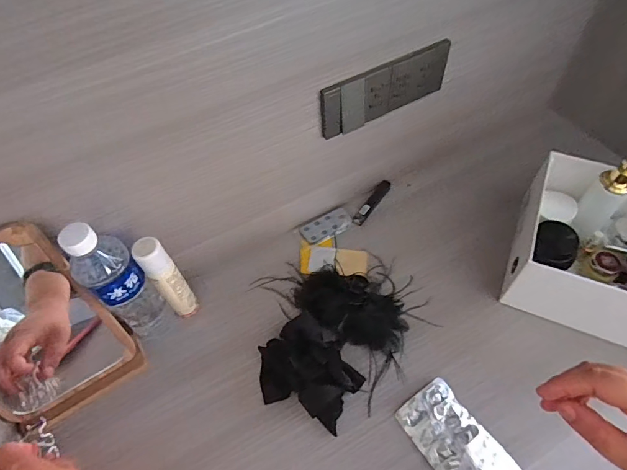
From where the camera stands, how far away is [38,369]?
1.820 ft

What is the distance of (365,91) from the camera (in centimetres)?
52.4

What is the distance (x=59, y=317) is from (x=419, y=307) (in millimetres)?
526

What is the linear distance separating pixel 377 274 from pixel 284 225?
0.551 ft

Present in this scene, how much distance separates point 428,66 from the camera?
1.808 feet

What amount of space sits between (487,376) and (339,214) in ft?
1.042

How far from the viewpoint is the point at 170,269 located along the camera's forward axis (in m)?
0.510

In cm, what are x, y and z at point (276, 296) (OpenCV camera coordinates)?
(-5.4, 8.9, 60.4)

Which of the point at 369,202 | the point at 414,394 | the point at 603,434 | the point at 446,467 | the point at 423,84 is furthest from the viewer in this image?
the point at 369,202

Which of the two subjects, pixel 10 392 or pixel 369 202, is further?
pixel 369 202

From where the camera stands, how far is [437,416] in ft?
1.633

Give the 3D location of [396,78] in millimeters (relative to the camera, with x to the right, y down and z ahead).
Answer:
(108, -203, 534)

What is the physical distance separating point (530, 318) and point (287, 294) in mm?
338

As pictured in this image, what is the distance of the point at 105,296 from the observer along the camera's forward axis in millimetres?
459

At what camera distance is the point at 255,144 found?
23.17 inches

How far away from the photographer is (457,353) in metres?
0.559

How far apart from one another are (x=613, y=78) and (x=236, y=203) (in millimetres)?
671

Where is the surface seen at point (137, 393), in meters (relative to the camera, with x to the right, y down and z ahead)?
(-0.225, 0.202, 0.528)

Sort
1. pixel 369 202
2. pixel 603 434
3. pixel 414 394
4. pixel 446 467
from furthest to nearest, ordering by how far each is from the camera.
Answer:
pixel 369 202, pixel 414 394, pixel 446 467, pixel 603 434

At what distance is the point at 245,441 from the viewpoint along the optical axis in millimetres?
506

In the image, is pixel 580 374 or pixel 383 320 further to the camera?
pixel 383 320

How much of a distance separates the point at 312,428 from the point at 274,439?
0.049 metres

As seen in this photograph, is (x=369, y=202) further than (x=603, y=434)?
Yes
